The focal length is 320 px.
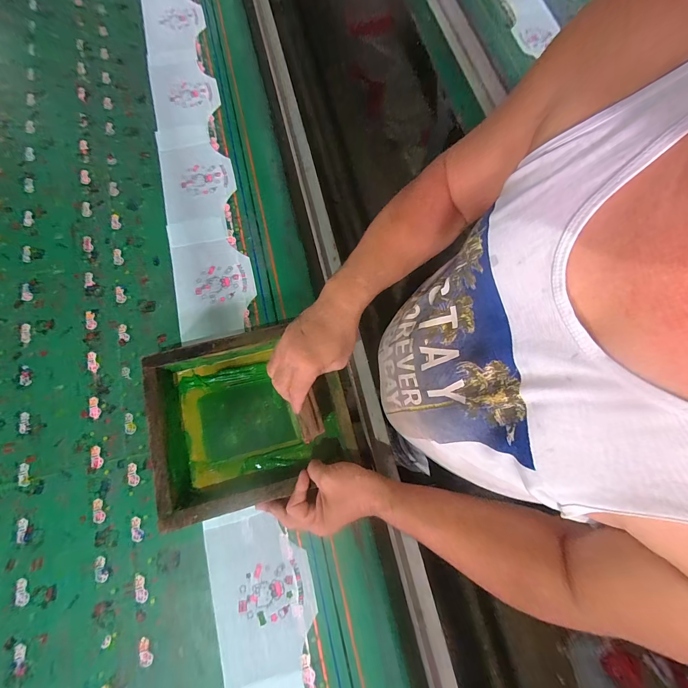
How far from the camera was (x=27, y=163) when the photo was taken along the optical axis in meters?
0.634

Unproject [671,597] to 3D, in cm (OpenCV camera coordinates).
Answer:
(21.2, 16.4, 20.5)

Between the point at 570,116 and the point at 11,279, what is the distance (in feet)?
2.704

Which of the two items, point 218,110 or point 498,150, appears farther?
point 218,110

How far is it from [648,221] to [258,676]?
63.5cm

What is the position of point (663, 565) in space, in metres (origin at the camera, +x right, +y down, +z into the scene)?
(0.206, 0.143, 0.204)

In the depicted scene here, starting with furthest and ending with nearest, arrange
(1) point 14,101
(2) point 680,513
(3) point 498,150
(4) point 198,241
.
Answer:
(1) point 14,101, (4) point 198,241, (3) point 498,150, (2) point 680,513

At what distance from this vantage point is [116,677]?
413mm

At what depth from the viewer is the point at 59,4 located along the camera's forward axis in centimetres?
78.7

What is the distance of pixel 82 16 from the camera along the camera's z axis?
75.8cm

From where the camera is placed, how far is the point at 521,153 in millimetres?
285

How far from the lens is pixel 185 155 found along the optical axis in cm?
64.6

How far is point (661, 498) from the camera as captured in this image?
7.12 inches

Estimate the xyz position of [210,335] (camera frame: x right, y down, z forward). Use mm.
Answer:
(-229, -14, 542)

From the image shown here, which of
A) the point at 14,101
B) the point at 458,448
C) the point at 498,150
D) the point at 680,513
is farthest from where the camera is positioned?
the point at 14,101

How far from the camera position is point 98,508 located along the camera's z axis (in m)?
0.465

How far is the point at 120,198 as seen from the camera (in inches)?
24.16

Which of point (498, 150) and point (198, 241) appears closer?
point (498, 150)

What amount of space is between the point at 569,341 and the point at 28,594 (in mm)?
717

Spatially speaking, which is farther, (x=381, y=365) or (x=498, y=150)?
(x=381, y=365)

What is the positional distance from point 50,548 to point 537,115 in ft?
2.532

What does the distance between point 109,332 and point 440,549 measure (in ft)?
1.972

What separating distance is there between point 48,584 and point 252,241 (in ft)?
1.974
